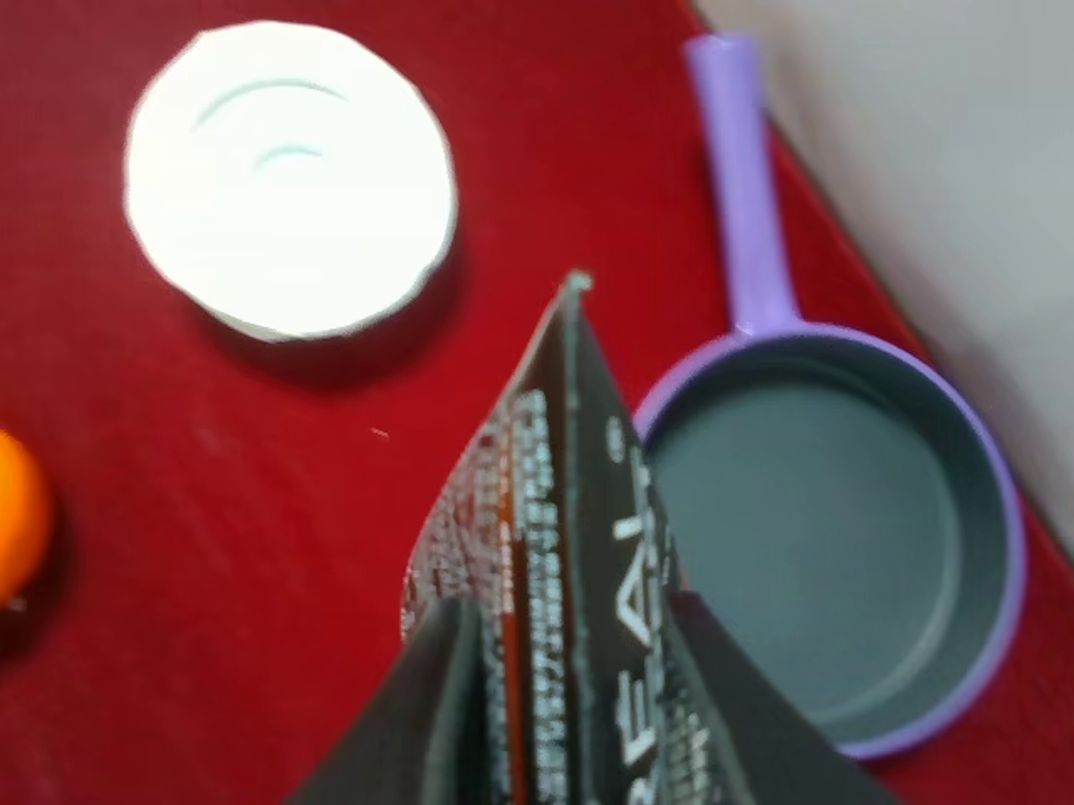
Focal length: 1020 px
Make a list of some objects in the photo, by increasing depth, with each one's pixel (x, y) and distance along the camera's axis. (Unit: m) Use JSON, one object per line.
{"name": "orange fruit", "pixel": [26, 503], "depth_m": 0.319}
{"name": "white bowl", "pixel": [287, 180], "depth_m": 0.357}
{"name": "purple frying pan", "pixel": [833, 500], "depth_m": 0.388}

